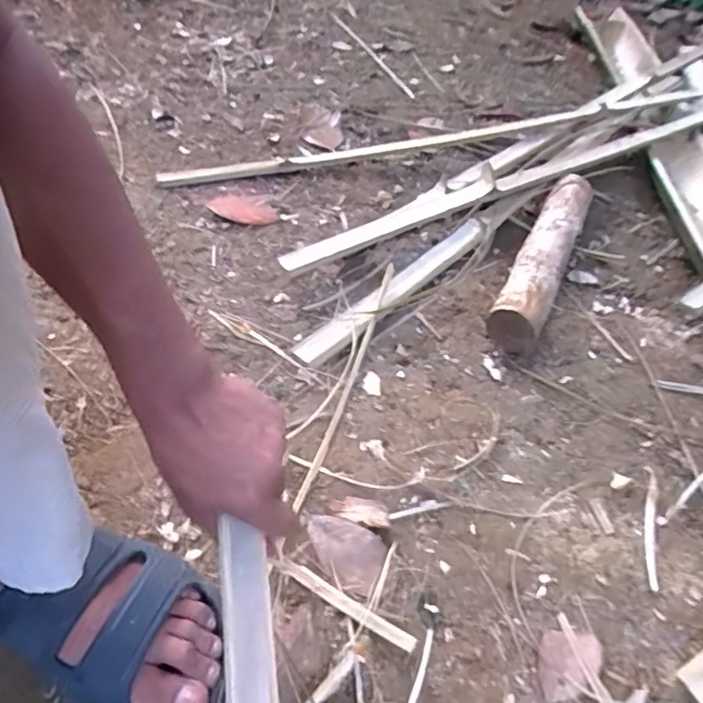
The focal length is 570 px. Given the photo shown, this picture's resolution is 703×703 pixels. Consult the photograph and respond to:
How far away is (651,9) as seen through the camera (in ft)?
4.877

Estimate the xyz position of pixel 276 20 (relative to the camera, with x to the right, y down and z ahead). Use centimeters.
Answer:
(-16.3, -71.6, 123.2)

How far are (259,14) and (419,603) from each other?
1.265 metres

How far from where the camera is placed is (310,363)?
620 millimetres

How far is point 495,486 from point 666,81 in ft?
2.620

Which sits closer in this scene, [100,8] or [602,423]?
[602,423]

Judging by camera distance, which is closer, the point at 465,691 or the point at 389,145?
the point at 465,691

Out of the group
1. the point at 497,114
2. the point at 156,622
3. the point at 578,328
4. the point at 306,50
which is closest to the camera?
the point at 156,622

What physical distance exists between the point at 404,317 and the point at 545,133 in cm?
44.1

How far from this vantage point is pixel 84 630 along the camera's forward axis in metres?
0.393

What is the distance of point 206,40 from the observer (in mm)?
1139

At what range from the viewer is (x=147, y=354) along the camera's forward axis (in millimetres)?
343

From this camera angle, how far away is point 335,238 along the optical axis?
0.728 m

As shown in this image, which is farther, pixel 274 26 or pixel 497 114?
pixel 274 26

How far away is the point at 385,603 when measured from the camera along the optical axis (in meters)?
0.476

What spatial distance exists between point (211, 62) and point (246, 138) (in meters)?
0.271

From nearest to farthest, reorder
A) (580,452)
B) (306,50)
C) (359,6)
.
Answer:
(580,452) → (306,50) → (359,6)

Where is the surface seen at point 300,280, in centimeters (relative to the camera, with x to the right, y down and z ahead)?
(-6.4, -8.9, 71.7)

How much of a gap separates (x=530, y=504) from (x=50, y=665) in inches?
16.22

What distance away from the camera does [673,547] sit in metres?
0.528

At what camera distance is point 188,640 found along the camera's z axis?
416 mm

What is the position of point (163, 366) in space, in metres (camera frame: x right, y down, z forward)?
(-0.115, 0.009, 0.349)

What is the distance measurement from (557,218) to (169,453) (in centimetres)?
59.0
